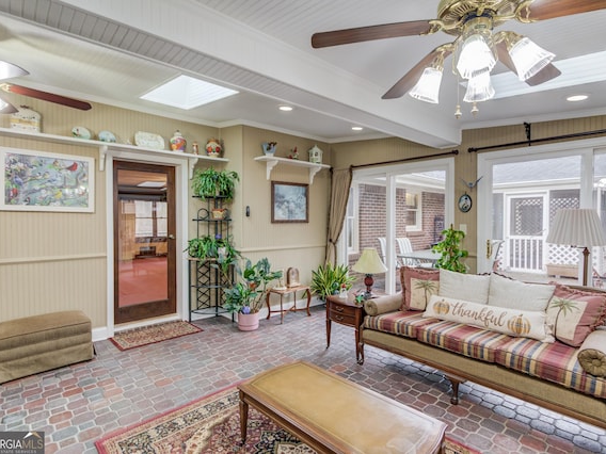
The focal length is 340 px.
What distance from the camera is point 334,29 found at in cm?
216

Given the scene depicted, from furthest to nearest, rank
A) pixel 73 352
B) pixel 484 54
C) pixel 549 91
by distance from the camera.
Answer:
pixel 73 352
pixel 549 91
pixel 484 54

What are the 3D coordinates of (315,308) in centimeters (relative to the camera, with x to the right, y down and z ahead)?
(20, 130, 539)

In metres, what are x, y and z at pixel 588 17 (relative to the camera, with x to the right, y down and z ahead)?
(1.70, -1.25, 1.93)

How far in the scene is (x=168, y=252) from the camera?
4670 millimetres

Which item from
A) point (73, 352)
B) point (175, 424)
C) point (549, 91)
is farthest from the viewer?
point (73, 352)

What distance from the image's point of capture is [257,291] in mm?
4682

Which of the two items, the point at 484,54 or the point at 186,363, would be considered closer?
the point at 484,54

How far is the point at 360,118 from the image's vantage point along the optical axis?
318 cm

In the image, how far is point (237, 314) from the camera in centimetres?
460

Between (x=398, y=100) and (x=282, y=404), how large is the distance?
9.28 ft

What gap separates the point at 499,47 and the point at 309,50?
124cm

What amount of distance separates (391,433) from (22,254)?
3880 millimetres

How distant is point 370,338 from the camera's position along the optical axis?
3225mm

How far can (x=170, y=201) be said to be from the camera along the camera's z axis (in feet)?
15.2

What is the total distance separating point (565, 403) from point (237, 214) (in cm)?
391

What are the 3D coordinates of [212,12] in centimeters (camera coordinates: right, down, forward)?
(-52, -124, 198)

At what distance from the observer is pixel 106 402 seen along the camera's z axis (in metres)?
2.71

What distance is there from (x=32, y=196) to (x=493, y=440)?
4.61 metres

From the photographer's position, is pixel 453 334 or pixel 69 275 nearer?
pixel 453 334

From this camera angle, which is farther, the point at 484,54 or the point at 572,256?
the point at 572,256

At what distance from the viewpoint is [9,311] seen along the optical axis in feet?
11.6

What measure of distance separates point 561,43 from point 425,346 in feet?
8.05
